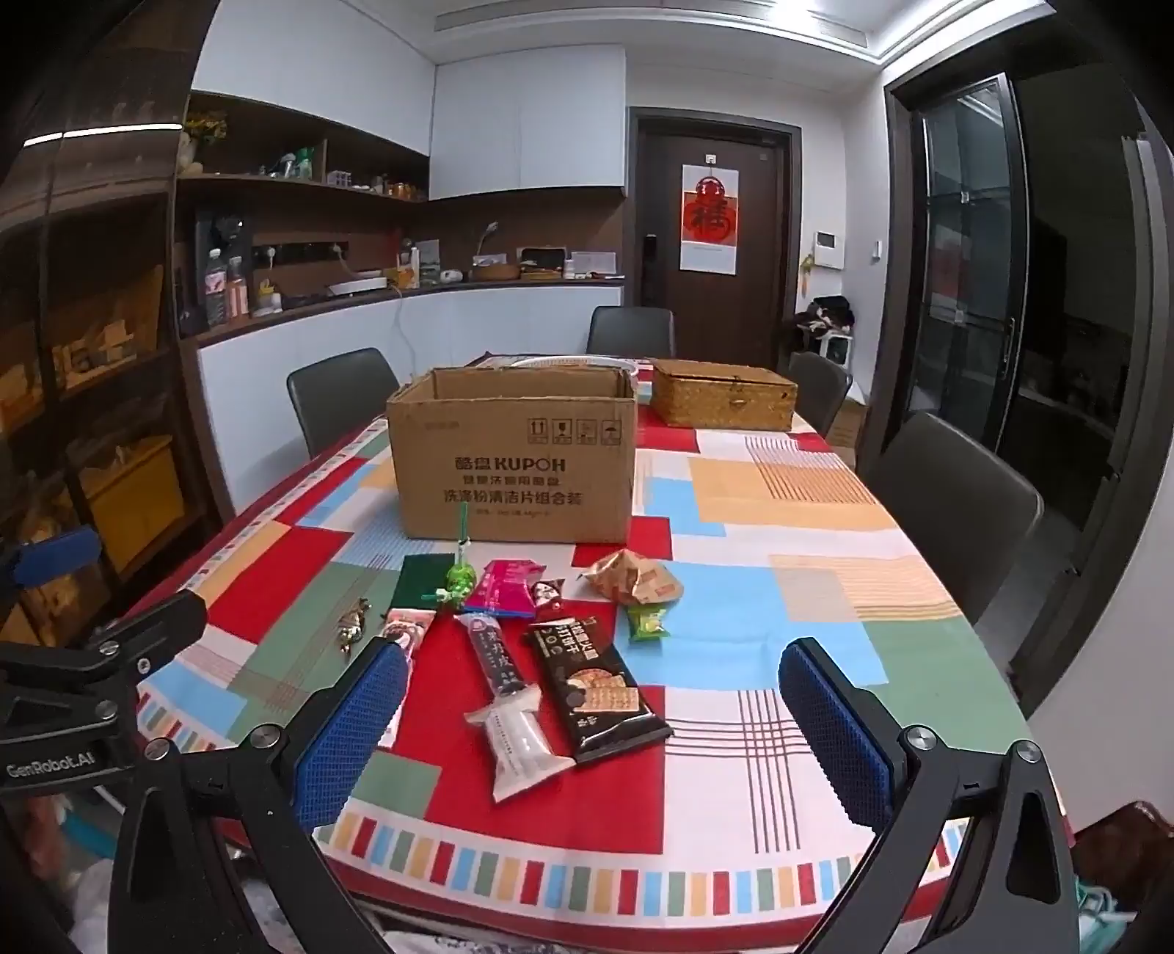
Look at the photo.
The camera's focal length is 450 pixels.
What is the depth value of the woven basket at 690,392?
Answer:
about 75.2 cm
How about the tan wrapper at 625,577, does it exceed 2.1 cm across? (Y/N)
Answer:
Y
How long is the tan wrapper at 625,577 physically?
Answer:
about 7.6 cm
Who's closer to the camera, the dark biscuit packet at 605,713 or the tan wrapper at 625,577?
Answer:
the dark biscuit packet
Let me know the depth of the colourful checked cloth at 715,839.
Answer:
about 19.3 cm
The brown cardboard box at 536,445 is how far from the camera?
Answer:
about 39.6 cm
